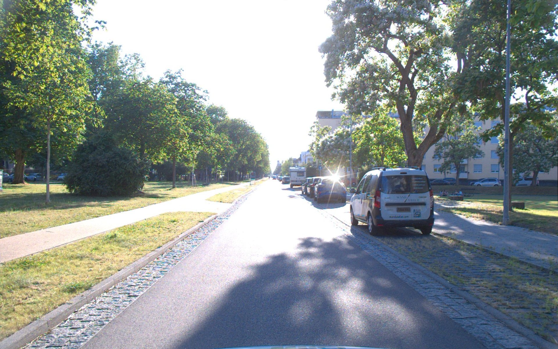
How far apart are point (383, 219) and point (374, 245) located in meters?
1.63

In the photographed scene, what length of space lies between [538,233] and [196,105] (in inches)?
1213

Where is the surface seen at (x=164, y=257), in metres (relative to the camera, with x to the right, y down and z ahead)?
(-2.35, 1.61, 9.27)

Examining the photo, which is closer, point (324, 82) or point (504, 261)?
point (504, 261)

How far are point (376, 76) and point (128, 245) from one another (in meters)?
19.5

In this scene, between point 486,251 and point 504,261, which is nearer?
point 504,261

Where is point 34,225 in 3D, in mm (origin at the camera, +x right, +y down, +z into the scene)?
(-6741, 1380, 12682)

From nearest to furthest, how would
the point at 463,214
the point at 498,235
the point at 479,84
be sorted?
the point at 498,235 → the point at 479,84 → the point at 463,214

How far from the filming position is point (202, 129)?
1500 inches

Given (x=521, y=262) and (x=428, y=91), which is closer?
(x=521, y=262)

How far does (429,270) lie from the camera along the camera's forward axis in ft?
25.7

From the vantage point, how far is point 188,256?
30.5ft

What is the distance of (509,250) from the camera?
956 centimetres

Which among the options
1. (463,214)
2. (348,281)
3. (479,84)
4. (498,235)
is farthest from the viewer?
(463,214)

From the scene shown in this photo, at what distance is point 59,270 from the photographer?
7197 millimetres

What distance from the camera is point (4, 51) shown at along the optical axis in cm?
1238

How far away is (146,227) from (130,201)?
11.2 meters

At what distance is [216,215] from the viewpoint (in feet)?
61.5

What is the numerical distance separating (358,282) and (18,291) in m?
4.53

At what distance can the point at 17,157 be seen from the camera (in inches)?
1775

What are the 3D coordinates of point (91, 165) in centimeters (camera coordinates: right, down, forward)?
(-1049, -29, 2558)

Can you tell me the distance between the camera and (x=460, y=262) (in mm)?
8608

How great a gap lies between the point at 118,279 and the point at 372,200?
788 cm
